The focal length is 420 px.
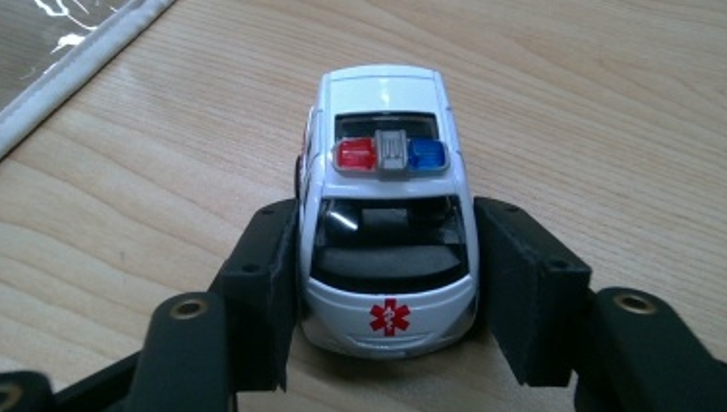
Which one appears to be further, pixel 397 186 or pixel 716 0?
pixel 716 0

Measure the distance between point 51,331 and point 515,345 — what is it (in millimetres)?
109

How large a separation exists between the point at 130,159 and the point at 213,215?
0.04 metres

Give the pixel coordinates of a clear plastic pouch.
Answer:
[58, 64]

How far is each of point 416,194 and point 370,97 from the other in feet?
0.08

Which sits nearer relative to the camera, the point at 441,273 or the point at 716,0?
the point at 441,273

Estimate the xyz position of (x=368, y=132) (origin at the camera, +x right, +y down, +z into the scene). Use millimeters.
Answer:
(1, -15, 87)

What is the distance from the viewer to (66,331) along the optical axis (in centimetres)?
10.2

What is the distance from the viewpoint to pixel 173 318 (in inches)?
2.44

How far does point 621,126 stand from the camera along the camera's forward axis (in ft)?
0.47

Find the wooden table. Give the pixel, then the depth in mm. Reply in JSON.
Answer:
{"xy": [619, 86], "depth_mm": 152}

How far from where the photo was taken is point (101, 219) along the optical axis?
118 millimetres

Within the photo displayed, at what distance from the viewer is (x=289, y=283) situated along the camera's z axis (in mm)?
81

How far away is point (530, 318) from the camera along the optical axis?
0.236 feet

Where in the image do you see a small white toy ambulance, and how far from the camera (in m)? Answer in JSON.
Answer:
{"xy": [385, 209], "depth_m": 0.084}

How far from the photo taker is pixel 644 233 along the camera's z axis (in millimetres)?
122

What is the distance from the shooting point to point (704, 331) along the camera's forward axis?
0.11 meters

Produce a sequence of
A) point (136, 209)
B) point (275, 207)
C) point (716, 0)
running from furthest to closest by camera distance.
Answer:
point (716, 0)
point (136, 209)
point (275, 207)

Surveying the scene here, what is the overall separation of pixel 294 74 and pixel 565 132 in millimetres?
95

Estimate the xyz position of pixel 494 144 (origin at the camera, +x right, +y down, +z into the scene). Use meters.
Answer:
(0.042, -0.020, 0.136)
